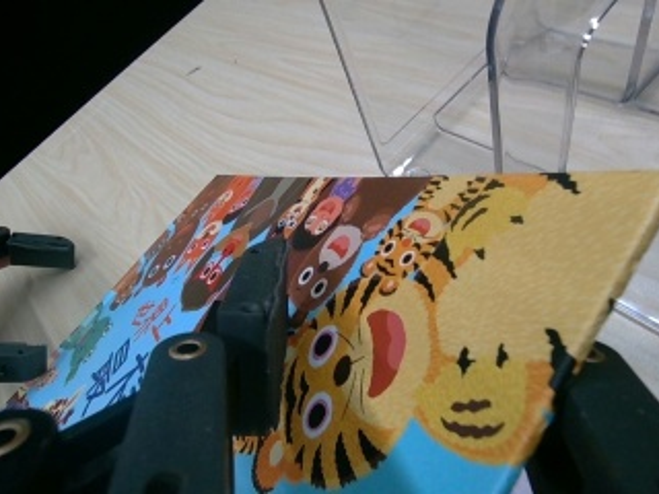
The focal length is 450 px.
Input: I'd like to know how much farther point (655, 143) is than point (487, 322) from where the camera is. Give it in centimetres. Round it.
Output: 15 centimetres
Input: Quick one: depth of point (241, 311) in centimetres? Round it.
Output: 8 centimetres
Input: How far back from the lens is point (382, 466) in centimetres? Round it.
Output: 7 centimetres
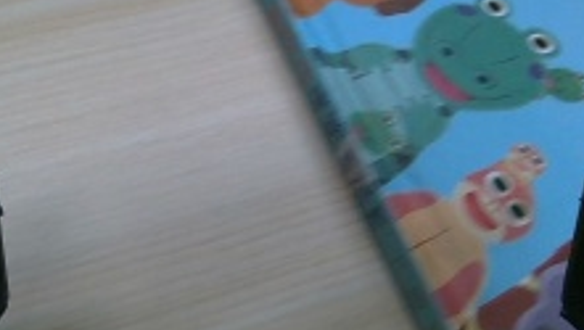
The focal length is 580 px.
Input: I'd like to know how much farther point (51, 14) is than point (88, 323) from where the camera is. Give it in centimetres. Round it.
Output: 3 centimetres
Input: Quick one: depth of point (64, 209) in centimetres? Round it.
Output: 11 centimetres
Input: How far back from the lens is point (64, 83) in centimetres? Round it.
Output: 13 centimetres
